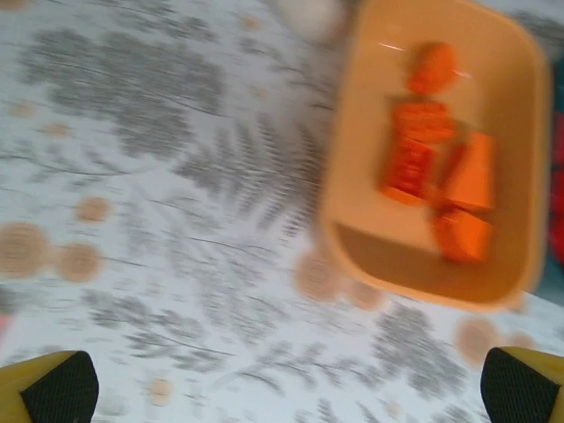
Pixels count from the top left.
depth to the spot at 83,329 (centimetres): 26.8
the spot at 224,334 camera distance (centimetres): 28.7
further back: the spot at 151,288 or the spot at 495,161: spot at 495,161
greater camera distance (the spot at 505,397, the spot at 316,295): spot at 316,295
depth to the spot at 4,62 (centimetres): 30.0
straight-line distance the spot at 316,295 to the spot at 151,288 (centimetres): 12.3
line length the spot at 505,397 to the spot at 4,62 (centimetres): 36.9
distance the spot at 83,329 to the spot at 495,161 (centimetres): 35.2
